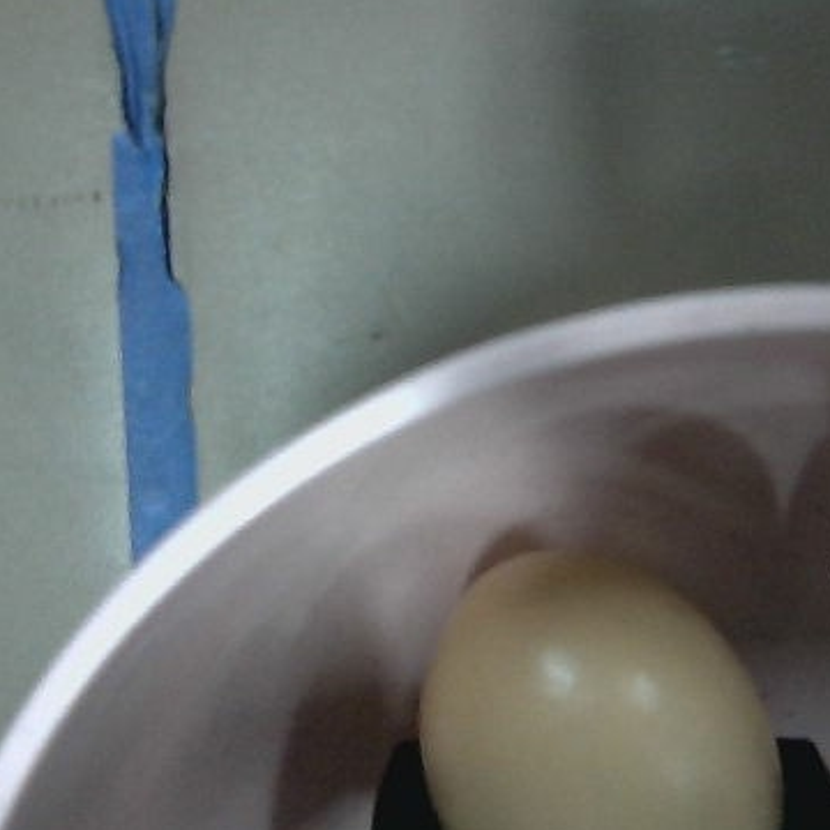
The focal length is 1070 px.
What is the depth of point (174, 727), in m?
0.125
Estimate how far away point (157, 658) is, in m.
0.118
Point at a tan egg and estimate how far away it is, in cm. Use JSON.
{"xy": [595, 736], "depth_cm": 12.0}
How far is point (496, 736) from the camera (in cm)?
12.3
